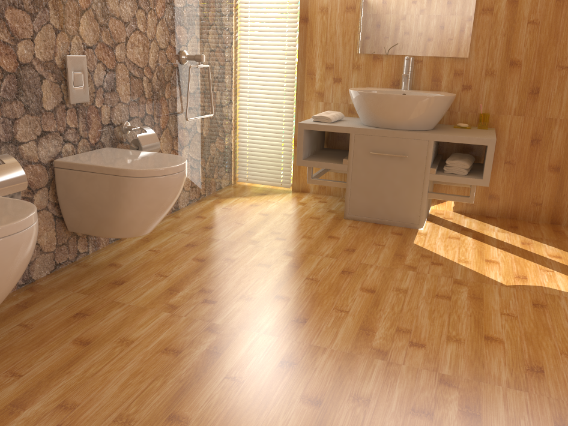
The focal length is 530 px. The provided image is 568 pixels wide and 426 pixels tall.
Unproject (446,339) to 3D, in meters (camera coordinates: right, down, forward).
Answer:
(0.60, 0.47, 1.94)

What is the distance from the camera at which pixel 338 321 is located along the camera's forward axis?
2047 millimetres

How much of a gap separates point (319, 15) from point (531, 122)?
1.51m

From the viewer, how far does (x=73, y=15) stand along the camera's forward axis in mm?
2266

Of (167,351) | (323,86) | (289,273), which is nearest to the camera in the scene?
(167,351)

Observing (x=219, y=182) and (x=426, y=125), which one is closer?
(x=426, y=125)

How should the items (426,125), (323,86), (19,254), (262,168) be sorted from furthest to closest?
(262,168), (323,86), (426,125), (19,254)

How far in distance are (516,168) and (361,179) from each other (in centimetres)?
101

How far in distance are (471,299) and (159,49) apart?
2.03m

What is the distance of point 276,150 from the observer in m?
3.91

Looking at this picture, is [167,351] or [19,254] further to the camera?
[167,351]

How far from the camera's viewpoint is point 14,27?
1.99 meters

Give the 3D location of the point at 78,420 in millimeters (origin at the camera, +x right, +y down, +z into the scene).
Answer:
(-565, 570, 1458)

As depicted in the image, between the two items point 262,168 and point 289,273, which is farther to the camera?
point 262,168

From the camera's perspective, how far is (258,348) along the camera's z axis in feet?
6.05

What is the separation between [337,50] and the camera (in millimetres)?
3548

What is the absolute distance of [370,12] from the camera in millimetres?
3411

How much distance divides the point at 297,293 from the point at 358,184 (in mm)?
1155

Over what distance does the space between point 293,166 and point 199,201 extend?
758mm

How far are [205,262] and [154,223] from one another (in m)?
0.35

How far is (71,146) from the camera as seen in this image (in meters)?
2.36

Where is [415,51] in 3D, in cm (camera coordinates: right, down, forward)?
(83, -102, 338)

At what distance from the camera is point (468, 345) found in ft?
6.27
